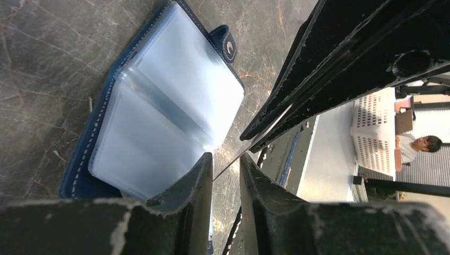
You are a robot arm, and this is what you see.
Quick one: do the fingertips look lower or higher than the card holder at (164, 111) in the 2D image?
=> Lower.
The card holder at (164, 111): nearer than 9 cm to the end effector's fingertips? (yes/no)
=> Yes.
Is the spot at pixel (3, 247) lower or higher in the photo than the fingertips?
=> Lower.
